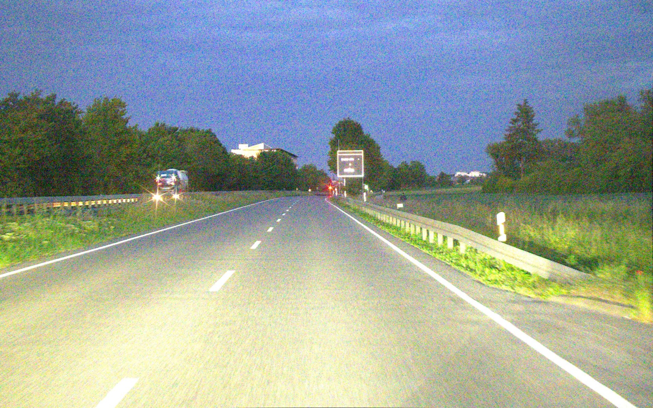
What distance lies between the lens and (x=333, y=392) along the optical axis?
8611 mm

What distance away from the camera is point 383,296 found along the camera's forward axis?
629 inches

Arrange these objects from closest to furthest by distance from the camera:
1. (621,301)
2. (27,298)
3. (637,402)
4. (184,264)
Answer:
(637,402) < (621,301) < (27,298) < (184,264)

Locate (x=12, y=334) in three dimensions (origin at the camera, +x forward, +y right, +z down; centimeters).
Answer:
(1168, -313, 134)

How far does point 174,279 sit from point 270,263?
4.33 m

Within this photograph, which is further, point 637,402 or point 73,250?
point 73,250

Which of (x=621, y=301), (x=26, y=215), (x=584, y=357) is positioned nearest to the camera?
(x=584, y=357)

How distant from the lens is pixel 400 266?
2230 centimetres

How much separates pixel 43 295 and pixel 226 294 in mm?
2457

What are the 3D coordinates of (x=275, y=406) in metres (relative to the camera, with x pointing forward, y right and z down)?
(8.09, -0.34, 1.42)

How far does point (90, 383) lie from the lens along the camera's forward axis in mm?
8957

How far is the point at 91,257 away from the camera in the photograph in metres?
24.0

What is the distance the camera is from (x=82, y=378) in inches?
357

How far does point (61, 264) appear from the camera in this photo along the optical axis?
21.5 metres

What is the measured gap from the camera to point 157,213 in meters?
46.1

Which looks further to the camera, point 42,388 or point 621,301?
point 621,301

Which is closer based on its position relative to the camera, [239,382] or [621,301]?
[239,382]

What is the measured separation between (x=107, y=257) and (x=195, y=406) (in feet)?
54.4

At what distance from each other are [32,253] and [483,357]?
14.2 metres

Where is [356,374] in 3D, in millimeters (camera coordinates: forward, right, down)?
(9517, 261, 1414)

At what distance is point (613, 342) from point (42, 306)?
6.87m

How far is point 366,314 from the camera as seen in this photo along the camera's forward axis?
45.2 feet

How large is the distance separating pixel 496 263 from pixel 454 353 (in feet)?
38.7
